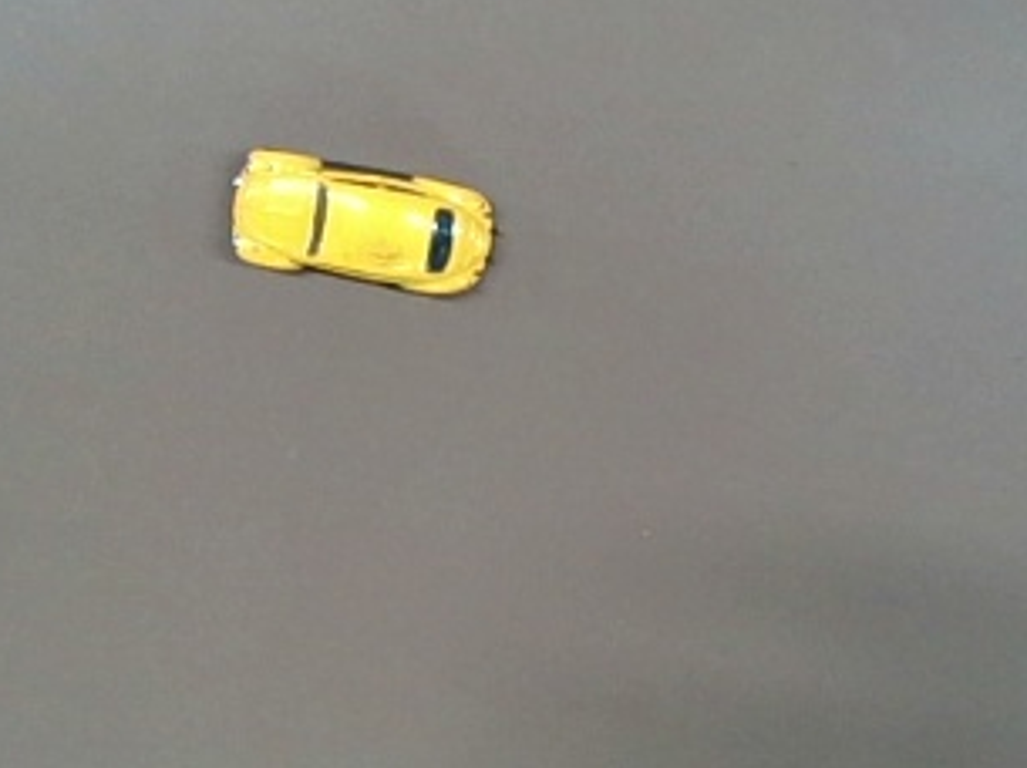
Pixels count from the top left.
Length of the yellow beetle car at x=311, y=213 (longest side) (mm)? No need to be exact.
Roughly 107 millimetres.
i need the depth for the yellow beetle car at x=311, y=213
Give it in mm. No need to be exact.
Roughly 523 millimetres.
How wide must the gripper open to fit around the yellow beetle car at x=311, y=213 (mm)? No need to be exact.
Roughly 44 millimetres.
